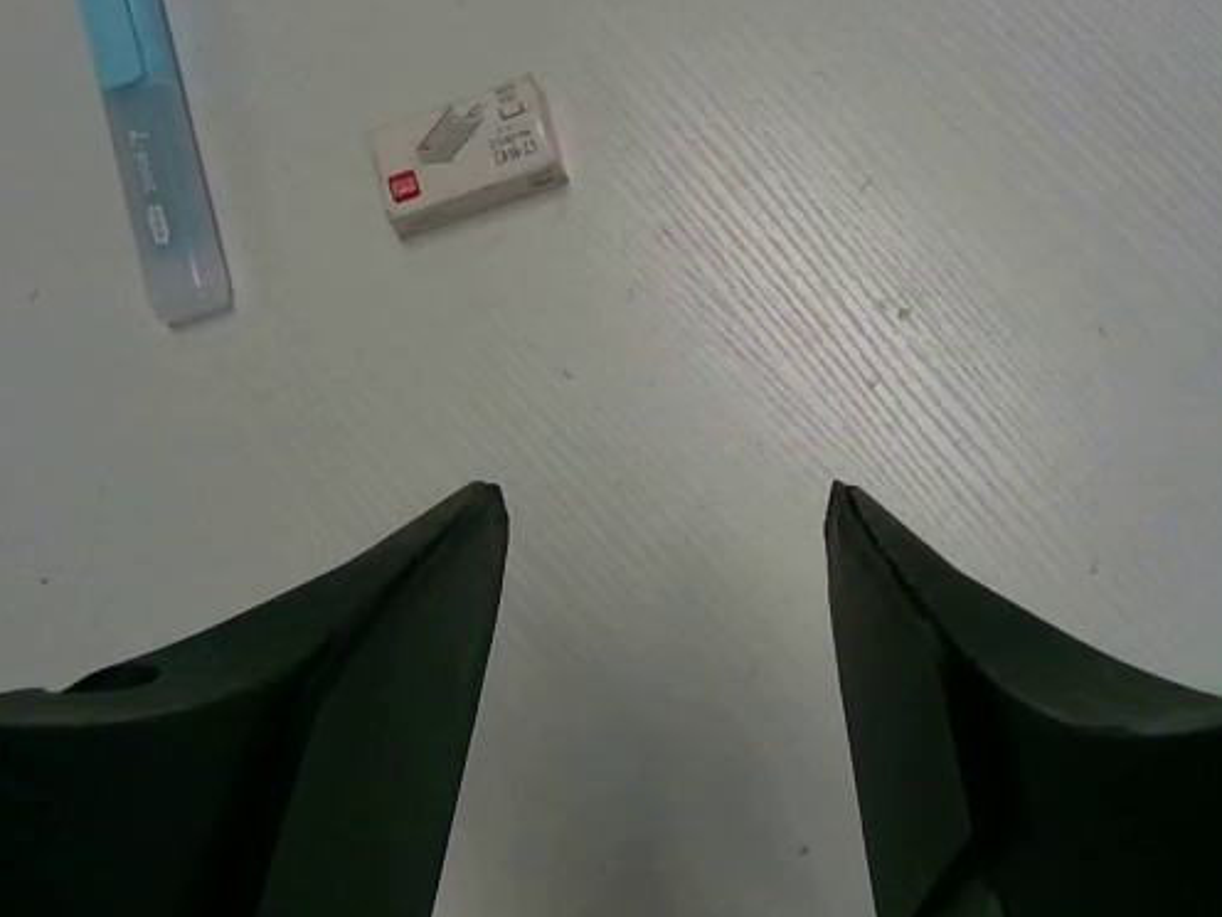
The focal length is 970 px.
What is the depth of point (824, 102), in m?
0.30
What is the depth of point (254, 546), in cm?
29.2
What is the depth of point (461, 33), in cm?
30.6
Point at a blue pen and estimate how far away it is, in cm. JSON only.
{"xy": [188, 287], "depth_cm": 29.7}
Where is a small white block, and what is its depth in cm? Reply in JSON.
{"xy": [476, 154], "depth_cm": 28.6}
